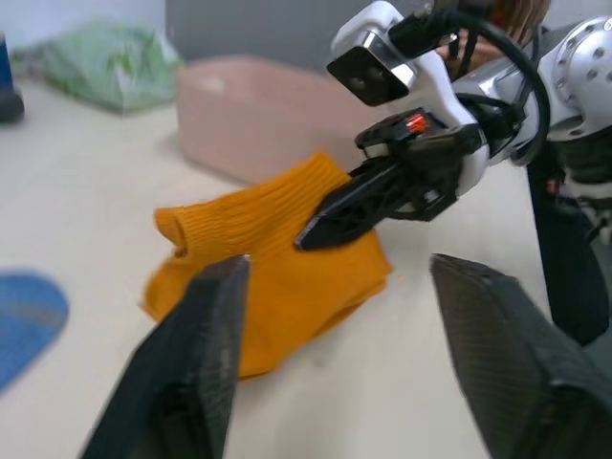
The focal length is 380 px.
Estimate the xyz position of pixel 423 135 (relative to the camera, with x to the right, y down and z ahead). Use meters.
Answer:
(0.065, -0.050, 0.208)

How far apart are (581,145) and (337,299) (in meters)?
0.211

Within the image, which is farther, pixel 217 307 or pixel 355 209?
pixel 355 209

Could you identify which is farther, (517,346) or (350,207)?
(350,207)

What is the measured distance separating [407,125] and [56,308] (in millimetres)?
250

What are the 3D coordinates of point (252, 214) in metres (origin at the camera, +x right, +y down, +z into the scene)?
(-0.023, -0.005, 0.170)

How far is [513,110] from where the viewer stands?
0.219m

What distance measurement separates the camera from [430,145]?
0.195m

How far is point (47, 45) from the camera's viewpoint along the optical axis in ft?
1.745

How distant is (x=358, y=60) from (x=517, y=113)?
10.1cm

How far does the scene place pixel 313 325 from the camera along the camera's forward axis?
0.633 ft

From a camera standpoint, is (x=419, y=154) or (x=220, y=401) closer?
(x=220, y=401)

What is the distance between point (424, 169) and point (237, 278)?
0.153 meters

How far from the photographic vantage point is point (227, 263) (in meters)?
0.091

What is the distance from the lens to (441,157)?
19.4 cm

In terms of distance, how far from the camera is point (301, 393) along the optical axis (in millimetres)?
223

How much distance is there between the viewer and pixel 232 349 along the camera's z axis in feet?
0.245

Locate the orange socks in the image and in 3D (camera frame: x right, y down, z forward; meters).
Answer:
(273, 273), at (-0.015, 0.023, 0.186)
